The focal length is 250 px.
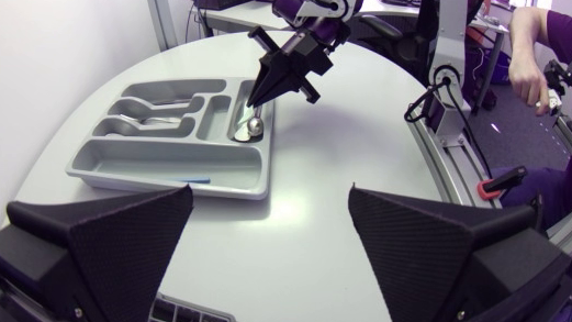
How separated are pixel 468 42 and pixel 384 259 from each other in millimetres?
1767

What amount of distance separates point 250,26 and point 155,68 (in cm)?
48.0

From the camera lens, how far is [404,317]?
0.212 ft

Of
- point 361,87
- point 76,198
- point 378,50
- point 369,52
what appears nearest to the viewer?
point 76,198

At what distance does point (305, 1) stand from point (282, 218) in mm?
319

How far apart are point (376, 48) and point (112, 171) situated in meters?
1.150

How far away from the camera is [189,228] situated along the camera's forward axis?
0.316m

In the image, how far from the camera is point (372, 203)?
0.294ft

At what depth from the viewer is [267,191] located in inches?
12.89

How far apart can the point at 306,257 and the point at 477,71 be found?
5.708 feet

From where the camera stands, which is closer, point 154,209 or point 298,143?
point 154,209

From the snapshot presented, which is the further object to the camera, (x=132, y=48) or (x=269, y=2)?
(x=269, y=2)

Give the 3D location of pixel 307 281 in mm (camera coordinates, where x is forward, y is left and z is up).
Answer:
(267, -27, -142)

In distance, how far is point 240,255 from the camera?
0.291m

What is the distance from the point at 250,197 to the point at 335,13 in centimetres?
30.5

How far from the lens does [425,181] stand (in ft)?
1.143

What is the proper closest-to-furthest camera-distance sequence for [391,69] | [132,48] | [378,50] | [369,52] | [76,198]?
[76,198] → [391,69] → [369,52] → [132,48] → [378,50]

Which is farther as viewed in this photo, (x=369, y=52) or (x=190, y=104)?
(x=369, y=52)

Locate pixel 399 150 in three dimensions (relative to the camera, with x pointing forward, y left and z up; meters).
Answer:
(0.396, -0.194, 0.014)

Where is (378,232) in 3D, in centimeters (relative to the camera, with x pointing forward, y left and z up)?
(8.5, -3.4, -2.7)

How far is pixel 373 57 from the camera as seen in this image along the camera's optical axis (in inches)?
24.80

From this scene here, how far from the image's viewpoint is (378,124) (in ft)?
1.452

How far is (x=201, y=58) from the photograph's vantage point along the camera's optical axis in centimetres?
67.4
